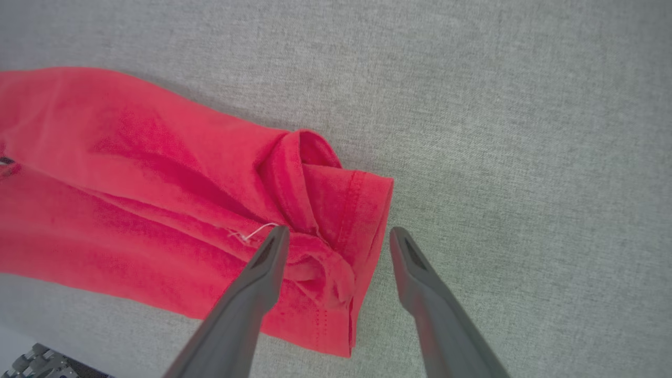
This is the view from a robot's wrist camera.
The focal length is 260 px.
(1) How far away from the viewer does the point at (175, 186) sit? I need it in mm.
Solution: 124 mm
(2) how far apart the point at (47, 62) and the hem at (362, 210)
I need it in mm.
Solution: 233 mm
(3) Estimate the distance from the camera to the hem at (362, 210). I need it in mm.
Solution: 116 mm
